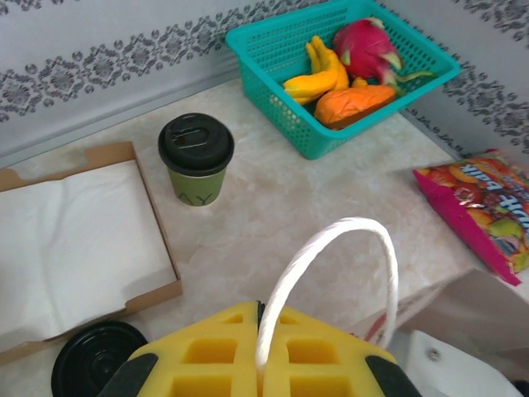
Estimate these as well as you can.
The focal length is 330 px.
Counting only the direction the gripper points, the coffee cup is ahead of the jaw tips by 271 mm.
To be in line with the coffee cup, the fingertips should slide 71 mm to the left.
